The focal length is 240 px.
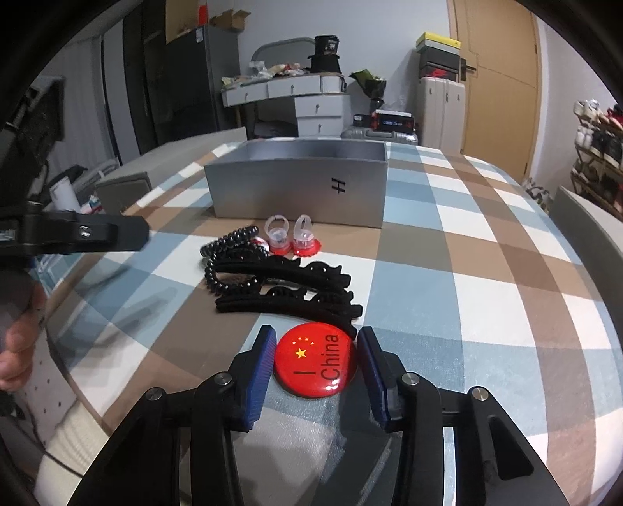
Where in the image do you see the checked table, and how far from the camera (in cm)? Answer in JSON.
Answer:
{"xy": [486, 241], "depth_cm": 19.5}

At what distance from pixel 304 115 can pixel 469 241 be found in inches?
64.87

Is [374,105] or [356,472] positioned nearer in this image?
[356,472]

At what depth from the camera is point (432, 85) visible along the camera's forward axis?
1019 millimetres

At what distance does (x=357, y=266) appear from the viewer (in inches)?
6.97

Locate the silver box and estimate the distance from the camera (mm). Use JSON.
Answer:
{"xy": [300, 187], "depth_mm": 205}

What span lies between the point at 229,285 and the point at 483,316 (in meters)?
0.176

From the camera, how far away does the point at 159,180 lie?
0.388 m

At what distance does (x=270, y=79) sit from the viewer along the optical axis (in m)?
1.295

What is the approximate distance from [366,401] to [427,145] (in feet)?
5.385

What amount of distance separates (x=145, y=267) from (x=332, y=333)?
19.2cm

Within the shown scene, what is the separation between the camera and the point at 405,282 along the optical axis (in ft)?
0.531

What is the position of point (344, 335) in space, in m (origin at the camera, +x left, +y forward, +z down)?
(-0.014, 0.124, 0.035)

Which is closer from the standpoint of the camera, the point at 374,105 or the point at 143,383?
the point at 143,383

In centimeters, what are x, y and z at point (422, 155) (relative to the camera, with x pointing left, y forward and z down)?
(-22.3, 43.5, -24.6)

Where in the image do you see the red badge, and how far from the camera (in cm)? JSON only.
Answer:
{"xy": [313, 362], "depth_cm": 11.1}

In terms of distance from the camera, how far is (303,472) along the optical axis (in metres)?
0.077

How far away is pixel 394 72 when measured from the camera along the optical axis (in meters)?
1.367

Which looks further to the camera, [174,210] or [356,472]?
[174,210]

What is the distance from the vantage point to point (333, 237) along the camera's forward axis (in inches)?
8.18
